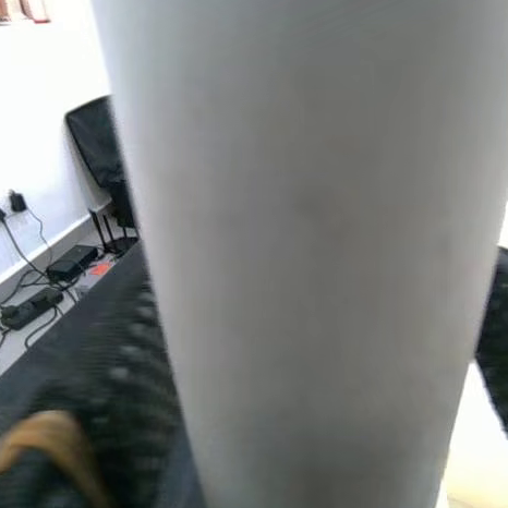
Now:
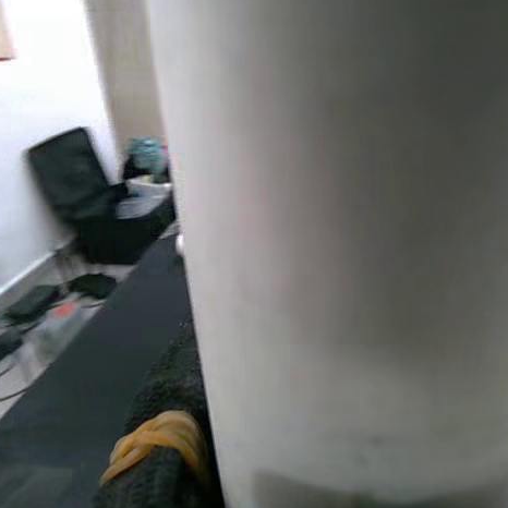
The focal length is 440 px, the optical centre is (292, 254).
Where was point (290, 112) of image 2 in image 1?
out of view
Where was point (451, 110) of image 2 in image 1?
out of view
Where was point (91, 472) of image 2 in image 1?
hidden
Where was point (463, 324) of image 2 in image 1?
out of view
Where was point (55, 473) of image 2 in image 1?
hidden
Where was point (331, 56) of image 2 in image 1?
out of view
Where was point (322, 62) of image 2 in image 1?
out of view
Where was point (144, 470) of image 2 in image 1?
on the gripper
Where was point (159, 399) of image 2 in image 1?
on the gripper
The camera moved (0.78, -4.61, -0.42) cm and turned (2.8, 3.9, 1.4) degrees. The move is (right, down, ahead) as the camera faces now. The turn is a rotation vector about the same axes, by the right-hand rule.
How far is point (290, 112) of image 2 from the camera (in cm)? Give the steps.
Same point in image 1: out of view, so can't triangulate
Depth ≈ 4.4 cm
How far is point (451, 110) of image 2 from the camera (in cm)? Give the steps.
Same point in image 1: out of view, so can't triangulate
Depth ≈ 4.2 cm
